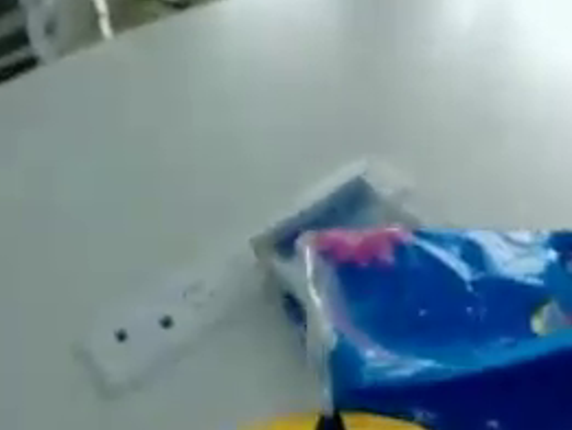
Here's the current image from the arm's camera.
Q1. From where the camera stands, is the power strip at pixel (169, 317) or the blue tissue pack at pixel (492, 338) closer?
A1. the blue tissue pack

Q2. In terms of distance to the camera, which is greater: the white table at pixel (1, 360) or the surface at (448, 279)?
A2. the white table at pixel (1, 360)

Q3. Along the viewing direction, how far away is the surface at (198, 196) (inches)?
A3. about 15.8 in

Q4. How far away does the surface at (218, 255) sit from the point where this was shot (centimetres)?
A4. about 34.9 cm

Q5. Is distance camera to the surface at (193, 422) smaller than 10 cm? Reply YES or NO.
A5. NO

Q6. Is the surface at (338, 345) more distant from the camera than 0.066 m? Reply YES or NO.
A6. YES

